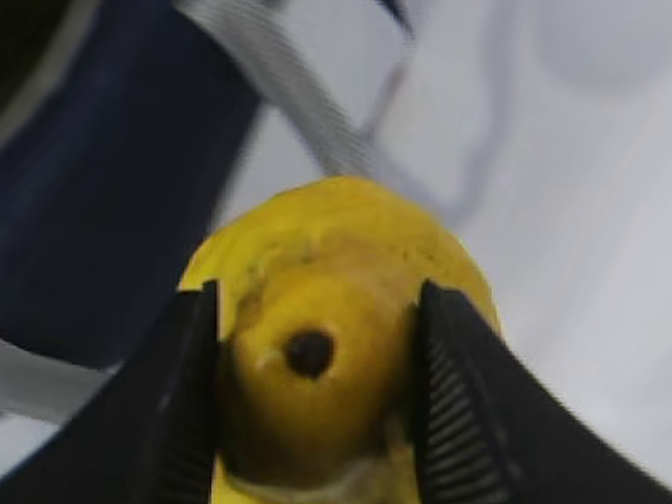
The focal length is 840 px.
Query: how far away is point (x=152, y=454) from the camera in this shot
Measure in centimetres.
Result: ~8.0 centimetres.
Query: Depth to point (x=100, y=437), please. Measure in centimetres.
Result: ~8.2 centimetres.
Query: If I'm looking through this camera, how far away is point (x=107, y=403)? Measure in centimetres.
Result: ~8.9 centimetres.
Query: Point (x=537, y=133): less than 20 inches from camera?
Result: Yes.
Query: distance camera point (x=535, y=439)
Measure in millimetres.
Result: ~83 millimetres.
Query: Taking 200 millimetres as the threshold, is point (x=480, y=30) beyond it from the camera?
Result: Yes.
